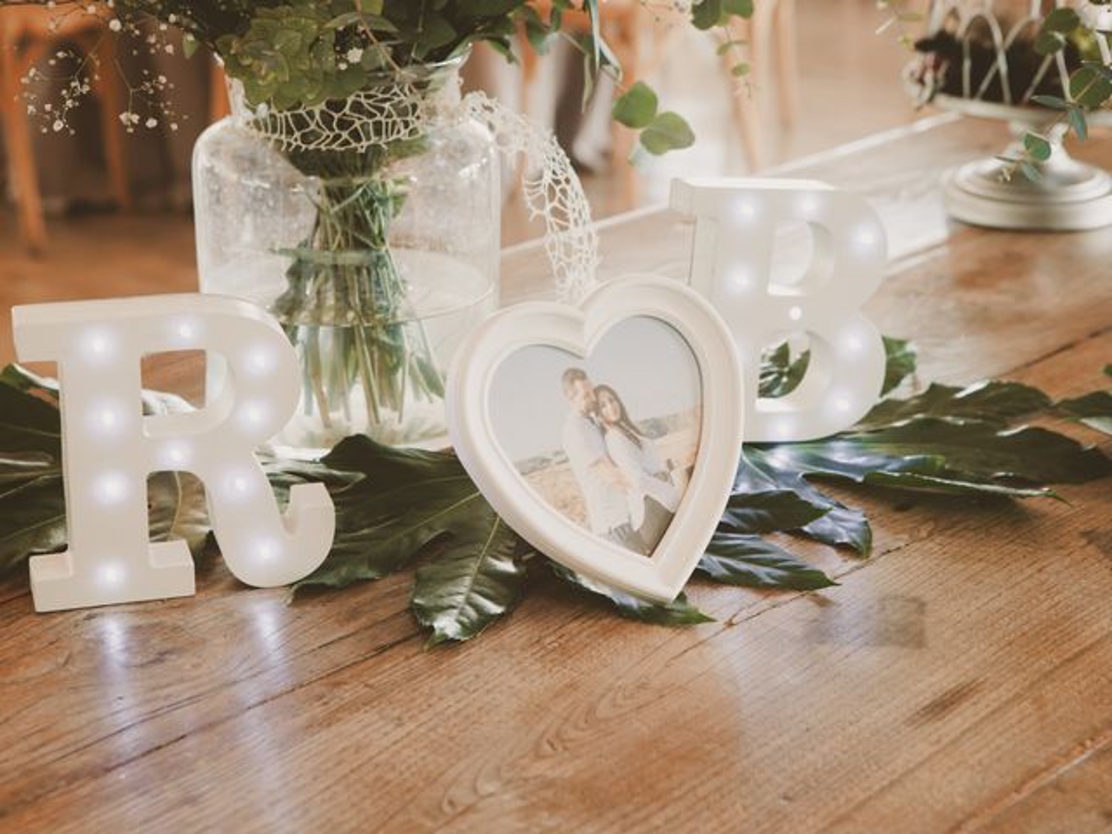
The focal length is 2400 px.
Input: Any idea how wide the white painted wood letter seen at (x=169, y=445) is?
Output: It measures about 0.5 feet.
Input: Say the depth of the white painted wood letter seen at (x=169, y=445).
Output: 4.1 feet or so.
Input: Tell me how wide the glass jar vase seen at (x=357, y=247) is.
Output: 0.6 feet or so.
